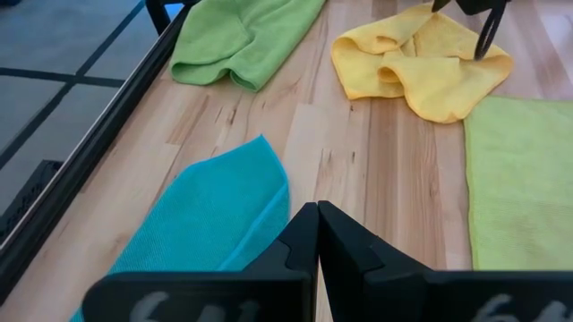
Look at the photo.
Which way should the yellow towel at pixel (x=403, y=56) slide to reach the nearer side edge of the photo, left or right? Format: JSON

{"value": "right"}

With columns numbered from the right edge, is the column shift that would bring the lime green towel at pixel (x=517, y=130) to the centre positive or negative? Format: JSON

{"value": "positive"}

